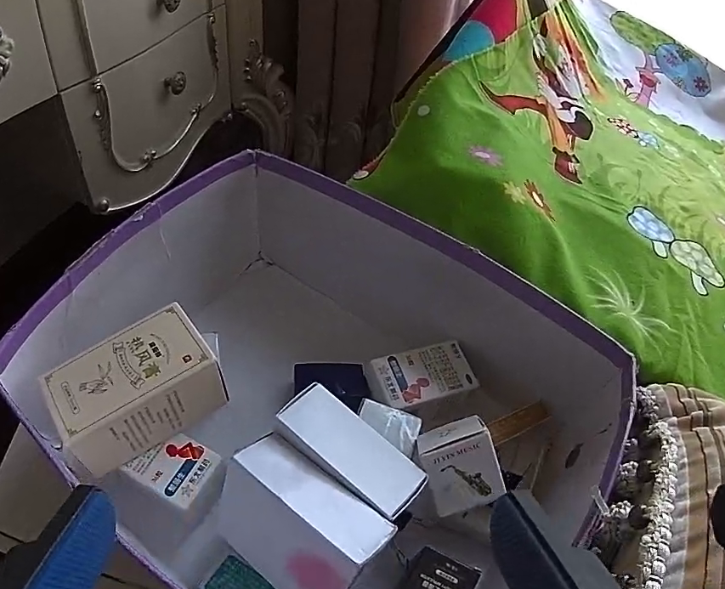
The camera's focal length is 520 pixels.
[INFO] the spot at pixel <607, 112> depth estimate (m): 0.522
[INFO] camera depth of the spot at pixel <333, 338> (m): 0.405
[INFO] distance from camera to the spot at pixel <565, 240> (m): 0.351
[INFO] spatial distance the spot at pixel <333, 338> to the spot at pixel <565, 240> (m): 0.190
